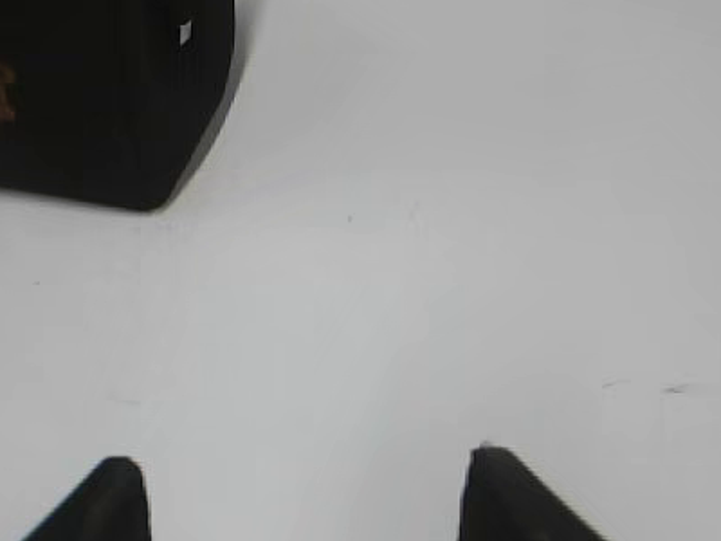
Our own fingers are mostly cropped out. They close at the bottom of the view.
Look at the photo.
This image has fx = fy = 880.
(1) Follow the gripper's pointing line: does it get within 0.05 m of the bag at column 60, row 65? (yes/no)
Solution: No.
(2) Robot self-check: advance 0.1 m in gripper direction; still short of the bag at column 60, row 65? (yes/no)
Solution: Yes.
